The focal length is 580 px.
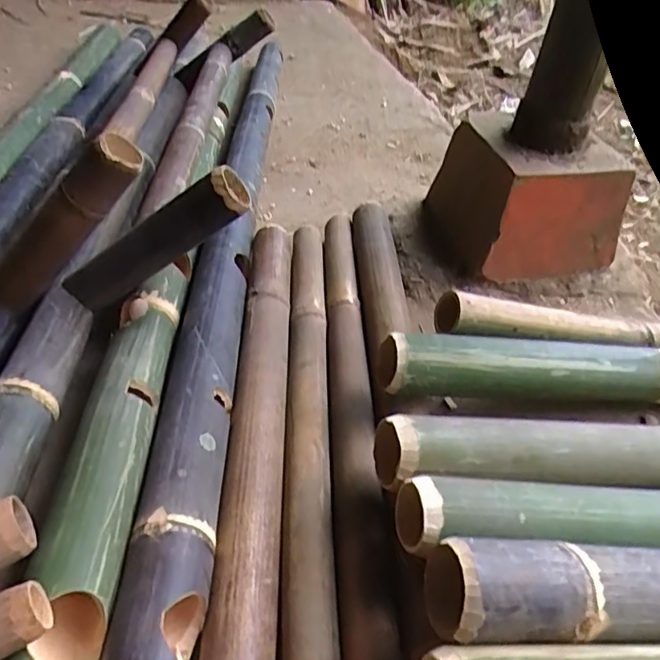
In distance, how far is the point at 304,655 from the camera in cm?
44.0

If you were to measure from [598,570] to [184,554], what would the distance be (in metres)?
0.30

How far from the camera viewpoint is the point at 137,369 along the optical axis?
57.9 cm

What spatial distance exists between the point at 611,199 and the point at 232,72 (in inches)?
27.15

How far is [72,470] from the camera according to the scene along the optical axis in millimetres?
499

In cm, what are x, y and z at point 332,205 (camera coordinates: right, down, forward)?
(0.3, -21.0, 97.6)

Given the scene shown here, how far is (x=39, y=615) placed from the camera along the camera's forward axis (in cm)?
37.2

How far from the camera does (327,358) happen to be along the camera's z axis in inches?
26.39

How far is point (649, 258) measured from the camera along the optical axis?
125.0cm

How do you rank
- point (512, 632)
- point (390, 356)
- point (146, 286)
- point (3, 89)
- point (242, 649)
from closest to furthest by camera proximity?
point (512, 632) → point (242, 649) → point (390, 356) → point (146, 286) → point (3, 89)

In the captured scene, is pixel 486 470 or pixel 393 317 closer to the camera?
pixel 486 470

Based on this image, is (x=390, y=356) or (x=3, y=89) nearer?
(x=390, y=356)

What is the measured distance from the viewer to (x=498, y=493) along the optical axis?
1.474 ft

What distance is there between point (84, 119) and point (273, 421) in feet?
2.49

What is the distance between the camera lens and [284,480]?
546 millimetres

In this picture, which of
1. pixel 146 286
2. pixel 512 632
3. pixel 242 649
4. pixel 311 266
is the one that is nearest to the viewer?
pixel 512 632

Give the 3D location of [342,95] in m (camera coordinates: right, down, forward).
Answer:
(0.026, -0.492, 1.208)

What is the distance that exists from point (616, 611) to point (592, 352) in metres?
0.30

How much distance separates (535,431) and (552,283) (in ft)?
1.17

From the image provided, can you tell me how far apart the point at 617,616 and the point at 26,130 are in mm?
1173

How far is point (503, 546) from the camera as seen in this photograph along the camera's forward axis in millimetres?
401

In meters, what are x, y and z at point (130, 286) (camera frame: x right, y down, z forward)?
(-0.228, -0.050, 0.660)

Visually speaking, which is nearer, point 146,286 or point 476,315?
point 476,315
